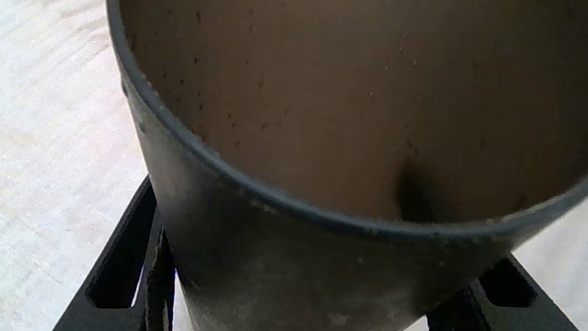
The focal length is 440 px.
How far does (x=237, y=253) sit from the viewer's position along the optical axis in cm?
7.7

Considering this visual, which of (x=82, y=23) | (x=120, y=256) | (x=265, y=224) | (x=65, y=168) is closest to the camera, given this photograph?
(x=265, y=224)

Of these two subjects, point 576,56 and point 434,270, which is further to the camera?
point 576,56

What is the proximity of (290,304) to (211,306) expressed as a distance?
0.117 ft

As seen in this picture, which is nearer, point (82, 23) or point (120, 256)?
point (120, 256)

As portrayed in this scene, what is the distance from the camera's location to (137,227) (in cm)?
13.0

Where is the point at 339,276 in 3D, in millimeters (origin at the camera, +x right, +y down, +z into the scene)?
(7, 18, 71)

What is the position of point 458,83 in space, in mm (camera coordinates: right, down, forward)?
(45, -23, 130)

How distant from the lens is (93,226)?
6.95 inches

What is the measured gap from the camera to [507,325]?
0.348ft

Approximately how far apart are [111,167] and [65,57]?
0.303ft

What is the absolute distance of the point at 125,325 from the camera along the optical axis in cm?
9.8

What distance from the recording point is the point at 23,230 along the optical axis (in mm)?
170

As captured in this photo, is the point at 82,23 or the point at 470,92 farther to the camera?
the point at 82,23

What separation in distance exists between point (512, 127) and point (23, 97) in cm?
22.2

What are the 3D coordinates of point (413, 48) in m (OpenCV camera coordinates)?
(0.035, -0.035, 0.138)

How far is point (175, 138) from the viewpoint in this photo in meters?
0.06

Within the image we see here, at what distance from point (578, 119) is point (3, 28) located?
29.3cm

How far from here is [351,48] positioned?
0.14m

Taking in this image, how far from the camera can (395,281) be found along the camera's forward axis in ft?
0.24

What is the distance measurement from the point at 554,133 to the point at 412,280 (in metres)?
0.05

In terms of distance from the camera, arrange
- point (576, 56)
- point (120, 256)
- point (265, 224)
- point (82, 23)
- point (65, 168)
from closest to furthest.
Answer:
point (265, 224)
point (576, 56)
point (120, 256)
point (65, 168)
point (82, 23)
